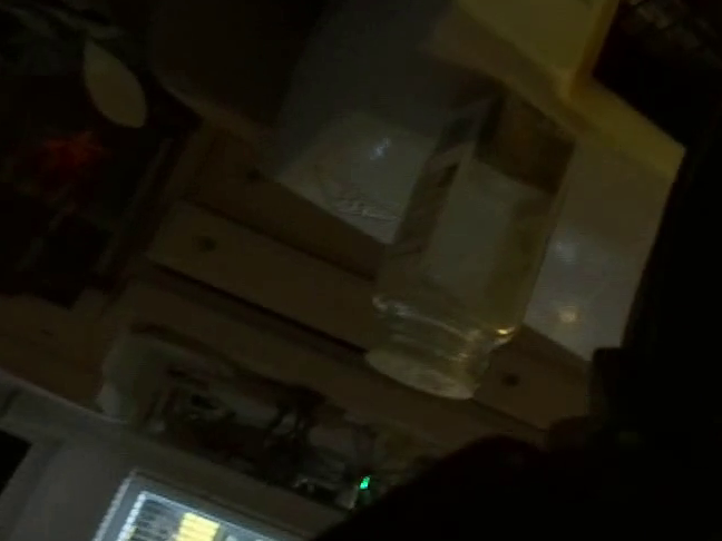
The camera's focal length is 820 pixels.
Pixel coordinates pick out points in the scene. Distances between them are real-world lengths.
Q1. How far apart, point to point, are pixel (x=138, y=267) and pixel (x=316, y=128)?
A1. Approx. 1495 mm

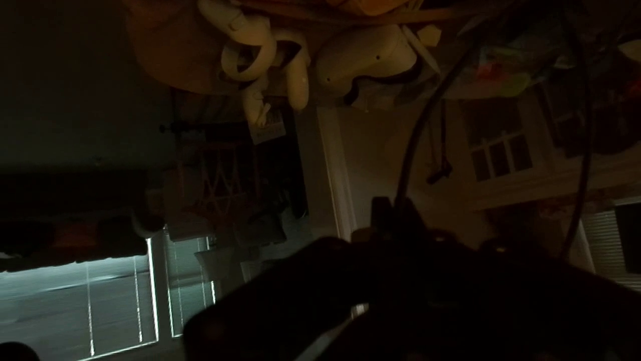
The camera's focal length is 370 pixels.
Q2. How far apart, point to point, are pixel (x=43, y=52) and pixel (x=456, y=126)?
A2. Approx. 2101 mm

